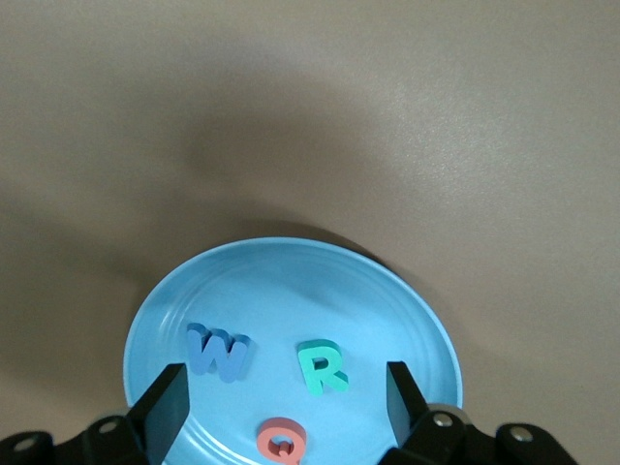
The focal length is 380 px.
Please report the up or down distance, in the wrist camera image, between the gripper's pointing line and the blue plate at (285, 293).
0.018 metres up
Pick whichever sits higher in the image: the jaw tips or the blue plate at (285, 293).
the blue plate at (285, 293)
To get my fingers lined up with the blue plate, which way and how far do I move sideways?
0.004 metres to the left
